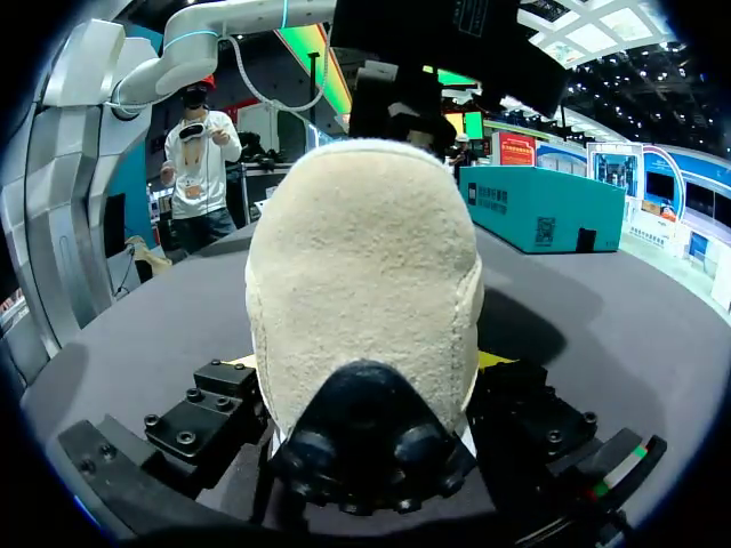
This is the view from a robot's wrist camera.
The spot at x=291, y=86 has a depth from the camera of 4.03 meters.
How much farther the spot at x=560, y=136 is than the spot at x=537, y=375 from the camera: 4.61 meters.
The spot at x=283, y=164 sits 2.31 meters from the camera.
Of the spot at x=499, y=123 and the spot at x=324, y=315, the lower depth value goes to the spot at x=324, y=315.
Looking through the camera, the spot at x=260, y=176 is about 1.96 meters away.
The distance of the spot at x=283, y=164 from the spot at x=291, y=86 is about 3.38 meters.
